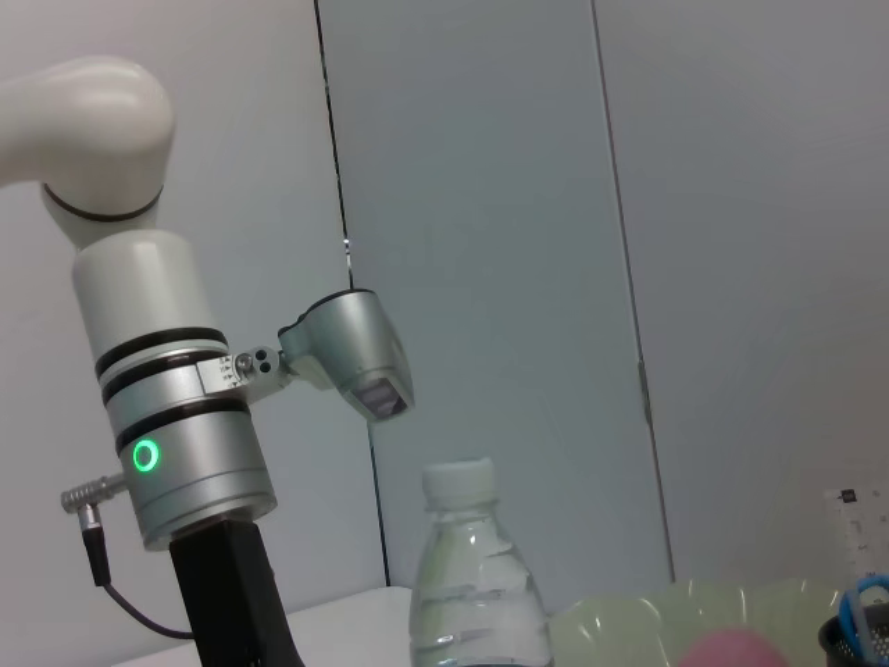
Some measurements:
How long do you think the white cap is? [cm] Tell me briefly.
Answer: Best guess, 2.9cm.
